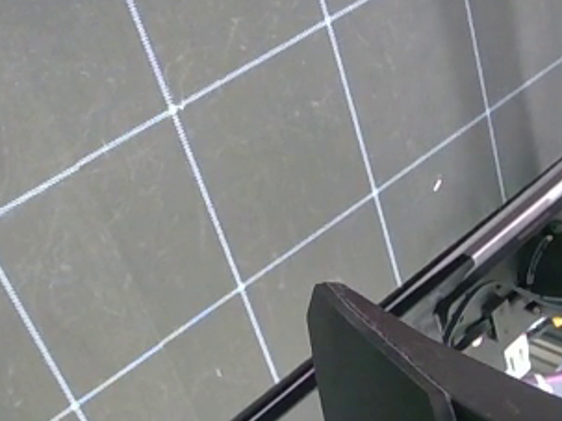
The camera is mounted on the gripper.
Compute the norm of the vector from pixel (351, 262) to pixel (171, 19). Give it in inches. 7.4in
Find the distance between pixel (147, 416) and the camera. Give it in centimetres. 38.2cm
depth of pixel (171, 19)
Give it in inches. 13.3in
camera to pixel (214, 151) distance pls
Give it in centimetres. 37.0cm
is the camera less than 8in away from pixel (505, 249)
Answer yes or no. no
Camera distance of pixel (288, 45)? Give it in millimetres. 384mm
